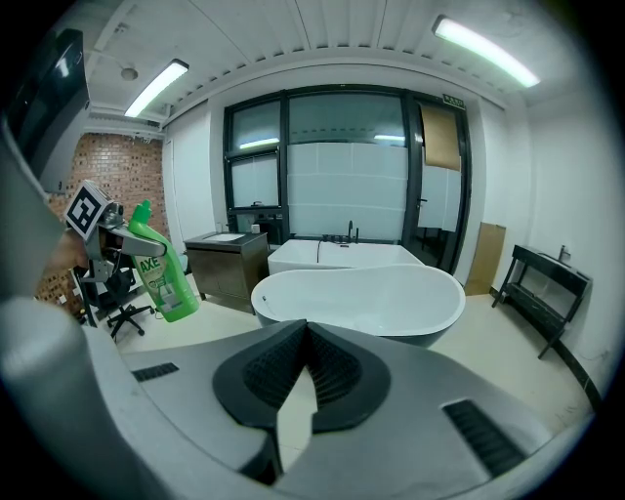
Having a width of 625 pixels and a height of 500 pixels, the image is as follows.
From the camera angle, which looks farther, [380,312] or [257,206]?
[257,206]

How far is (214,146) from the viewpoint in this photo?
1.486 metres

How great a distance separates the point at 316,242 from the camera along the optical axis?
176.2cm

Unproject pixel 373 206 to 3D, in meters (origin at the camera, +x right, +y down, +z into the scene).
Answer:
(0.735, -0.498, 1.634)

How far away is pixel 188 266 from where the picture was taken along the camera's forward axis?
6.329 feet

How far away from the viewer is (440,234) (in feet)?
5.146

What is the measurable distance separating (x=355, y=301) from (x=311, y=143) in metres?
1.746

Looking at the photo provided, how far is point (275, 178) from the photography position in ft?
5.587

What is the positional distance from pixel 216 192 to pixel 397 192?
229.0 centimetres

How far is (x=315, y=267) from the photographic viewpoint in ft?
3.747

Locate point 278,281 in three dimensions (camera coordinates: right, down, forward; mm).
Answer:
(-241, 245, 1051)

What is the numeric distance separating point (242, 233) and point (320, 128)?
59.42 inches

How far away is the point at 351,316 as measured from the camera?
108.7 cm

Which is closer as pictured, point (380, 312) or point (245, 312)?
point (380, 312)

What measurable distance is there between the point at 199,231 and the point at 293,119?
196.8 centimetres

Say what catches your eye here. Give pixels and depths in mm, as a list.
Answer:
- oval white bathtub [361, 294]: 1057 mm

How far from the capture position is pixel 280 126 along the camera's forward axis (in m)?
1.468
